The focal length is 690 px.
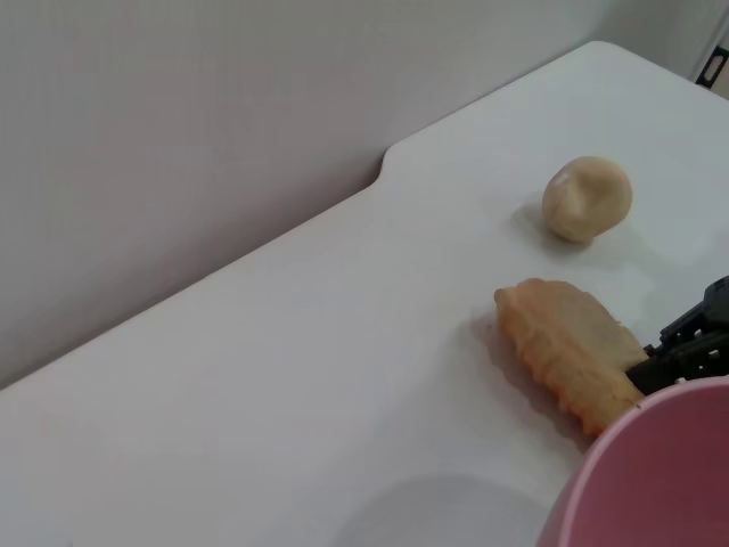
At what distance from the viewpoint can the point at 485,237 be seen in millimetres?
487

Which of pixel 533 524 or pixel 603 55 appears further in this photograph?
pixel 603 55

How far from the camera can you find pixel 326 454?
1.124 feet

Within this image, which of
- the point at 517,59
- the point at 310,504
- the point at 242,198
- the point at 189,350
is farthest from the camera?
the point at 517,59

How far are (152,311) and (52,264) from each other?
0.199 feet

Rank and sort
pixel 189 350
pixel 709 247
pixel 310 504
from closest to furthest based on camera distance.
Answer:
pixel 310 504 → pixel 189 350 → pixel 709 247

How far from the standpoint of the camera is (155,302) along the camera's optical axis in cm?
43.0

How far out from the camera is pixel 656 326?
0.450 metres

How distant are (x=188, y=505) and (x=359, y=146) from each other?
0.964 ft

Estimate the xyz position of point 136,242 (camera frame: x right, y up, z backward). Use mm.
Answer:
(-122, 19, -386)

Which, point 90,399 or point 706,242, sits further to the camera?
point 706,242

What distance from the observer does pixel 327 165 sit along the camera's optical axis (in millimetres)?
495

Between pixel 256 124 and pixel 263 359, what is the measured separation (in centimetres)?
13.9

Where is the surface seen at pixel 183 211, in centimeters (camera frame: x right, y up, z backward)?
(-10.0, 3.8, -40.3)

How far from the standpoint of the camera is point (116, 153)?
0.340 metres

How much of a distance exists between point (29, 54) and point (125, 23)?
4.5 centimetres

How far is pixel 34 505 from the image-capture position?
0.302 metres

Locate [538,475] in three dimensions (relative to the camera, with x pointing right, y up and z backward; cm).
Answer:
(9.2, -10.1, -35.5)

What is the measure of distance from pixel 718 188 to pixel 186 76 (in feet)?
1.495

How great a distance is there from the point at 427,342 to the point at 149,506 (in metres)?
0.177

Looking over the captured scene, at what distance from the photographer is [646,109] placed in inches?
26.36

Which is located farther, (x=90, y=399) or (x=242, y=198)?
(x=242, y=198)

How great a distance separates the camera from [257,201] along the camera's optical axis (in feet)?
1.487
